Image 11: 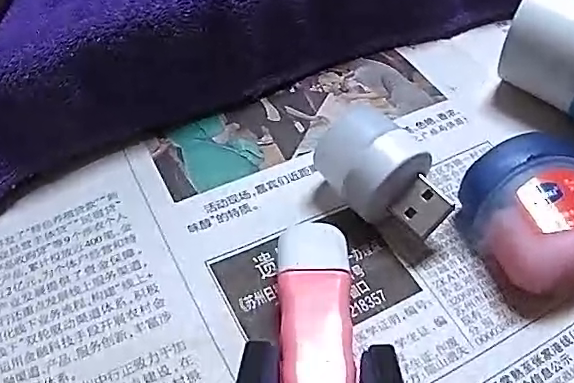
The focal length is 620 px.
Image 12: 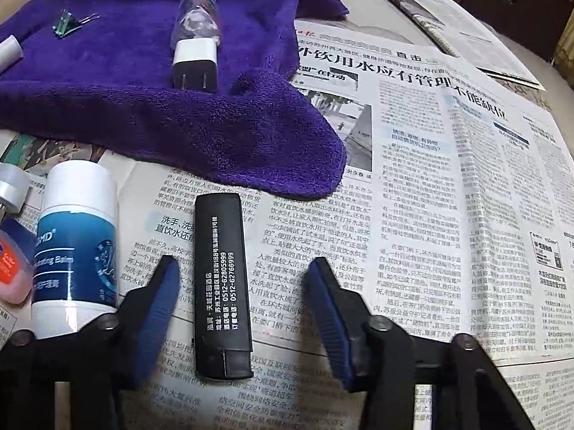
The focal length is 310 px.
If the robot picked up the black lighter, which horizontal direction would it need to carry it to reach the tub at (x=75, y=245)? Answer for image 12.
left
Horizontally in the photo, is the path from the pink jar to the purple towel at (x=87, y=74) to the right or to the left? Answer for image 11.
left
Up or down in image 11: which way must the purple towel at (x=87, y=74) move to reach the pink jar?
down
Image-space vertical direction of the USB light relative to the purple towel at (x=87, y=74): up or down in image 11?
down
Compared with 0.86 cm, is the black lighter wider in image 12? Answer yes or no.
yes
